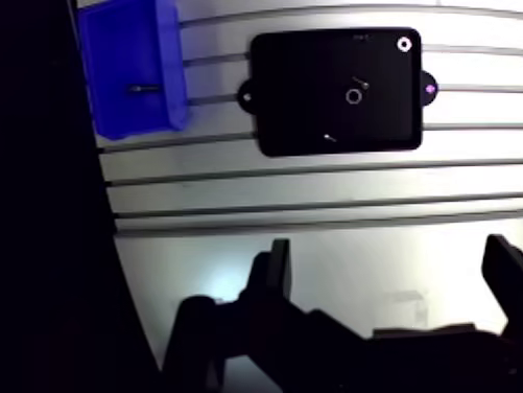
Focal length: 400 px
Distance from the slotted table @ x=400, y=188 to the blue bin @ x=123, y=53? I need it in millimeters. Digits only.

405

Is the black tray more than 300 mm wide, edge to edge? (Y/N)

N

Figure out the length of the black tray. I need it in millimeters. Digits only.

241

